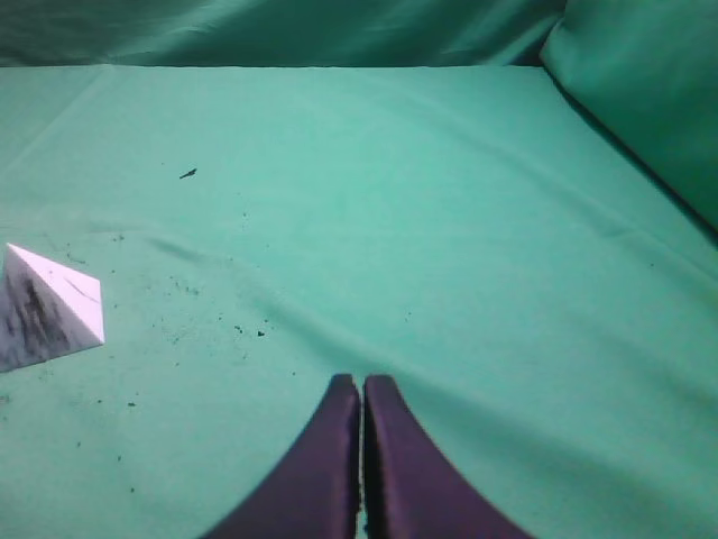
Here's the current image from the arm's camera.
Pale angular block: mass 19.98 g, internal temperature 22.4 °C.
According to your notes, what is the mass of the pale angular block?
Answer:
The pale angular block has a mass of 19.98 g.
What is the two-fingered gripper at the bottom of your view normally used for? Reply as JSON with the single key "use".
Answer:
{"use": "grasping and holding objects"}
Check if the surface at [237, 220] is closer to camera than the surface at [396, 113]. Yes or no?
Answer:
yes
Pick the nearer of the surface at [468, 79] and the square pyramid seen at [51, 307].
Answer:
square pyramid seen at [51, 307]
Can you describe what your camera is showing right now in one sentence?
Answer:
A pale, angular block sits at the left on a speckled green surface, with two dark gripper fingers reaching in from the bottom.
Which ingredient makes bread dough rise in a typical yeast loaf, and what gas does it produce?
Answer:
Yeast, producing carbon dioxide
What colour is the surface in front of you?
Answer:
Green
